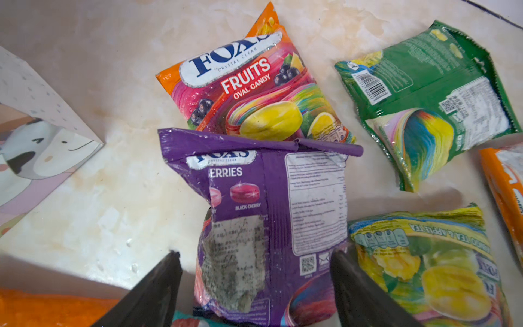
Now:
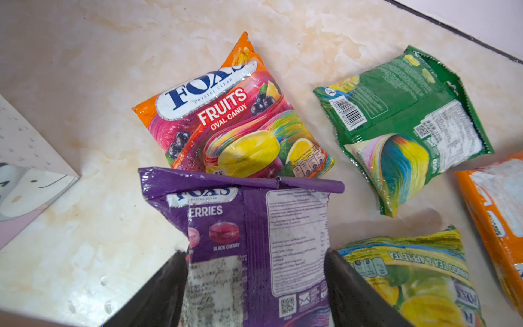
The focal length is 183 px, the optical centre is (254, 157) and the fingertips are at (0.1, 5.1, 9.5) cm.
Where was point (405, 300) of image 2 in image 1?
[427, 269]
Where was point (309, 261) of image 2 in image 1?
[328, 222]
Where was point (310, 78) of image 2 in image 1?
[330, 54]
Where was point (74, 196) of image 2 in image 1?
[100, 162]
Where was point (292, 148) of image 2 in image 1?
[314, 121]
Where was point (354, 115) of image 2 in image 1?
[377, 88]
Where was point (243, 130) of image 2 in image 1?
[266, 100]
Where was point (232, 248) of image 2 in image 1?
[254, 208]
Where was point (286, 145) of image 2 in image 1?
[308, 118]
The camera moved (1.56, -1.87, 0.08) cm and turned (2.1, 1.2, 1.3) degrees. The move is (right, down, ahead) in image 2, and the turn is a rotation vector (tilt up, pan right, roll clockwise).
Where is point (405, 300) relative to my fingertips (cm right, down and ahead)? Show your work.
Same point in image 1: (427, 269)
Lens distortion: small
Corrected for the turn = (427, 269) rotated by (-2.1, -1.2, -1.3) degrees = (426, 272)
Parallax in y = 272 - 300 = -28 px
Pixels from centre = 272 - 157 = 115 px
Depth = (focal length * move down - pixels from centre * move ahead) / parallax = (183 * (-1.87) - 115 * 0.08) / (-28) = (-342.21 - 9.2) / (-28) = -351.41 / (-28) = 12.6 cm
Right of the camera ~ 10.4 cm
Down from the camera ~ 9.2 cm
Offset = (right, down, depth) - fingertips = (10.4, 9.2, 12.6) - (0.1, 5.1, 9.5) = (10.3, 4.1, 3.1) cm
Between the fingers? no
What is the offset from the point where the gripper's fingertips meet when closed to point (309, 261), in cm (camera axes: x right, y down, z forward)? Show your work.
Same point in image 1: (328, 222)
Lens distortion: small, but non-square pixels can throw off triangulation
Depth ~ 11.2 cm
Right of the camera ~ 3.3 cm
Down from the camera ~ 5.9 cm
Offset = (right, down, depth) - fingertips = (3.3, 5.9, 11.2) - (0.1, 5.1, 9.5) = (3.2, 0.8, 1.7) cm
Between the fingers? maybe
